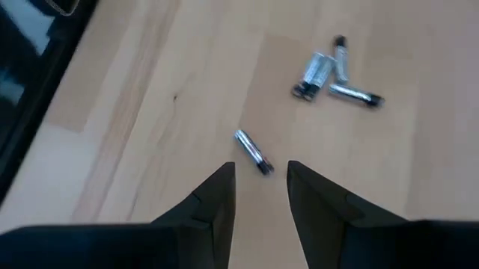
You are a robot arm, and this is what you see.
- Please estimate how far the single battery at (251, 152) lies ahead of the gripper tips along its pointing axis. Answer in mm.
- Approximately 82 mm.
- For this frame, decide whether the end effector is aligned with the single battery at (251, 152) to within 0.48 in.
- No.
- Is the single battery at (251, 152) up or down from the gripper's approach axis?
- Down.
